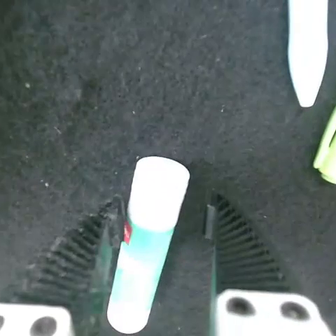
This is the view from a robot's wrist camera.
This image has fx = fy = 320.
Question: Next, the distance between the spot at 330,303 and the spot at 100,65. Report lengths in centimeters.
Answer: 16.0 centimeters

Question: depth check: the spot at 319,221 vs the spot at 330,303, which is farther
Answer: the spot at 330,303

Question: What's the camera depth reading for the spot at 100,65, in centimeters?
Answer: 11.1 centimeters

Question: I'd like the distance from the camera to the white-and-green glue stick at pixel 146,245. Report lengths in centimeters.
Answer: 12.2 centimeters

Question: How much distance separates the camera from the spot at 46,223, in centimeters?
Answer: 13.9 centimeters

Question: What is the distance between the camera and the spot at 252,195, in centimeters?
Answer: 13.7 centimeters

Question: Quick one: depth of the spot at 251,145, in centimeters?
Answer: 12.7 centimeters

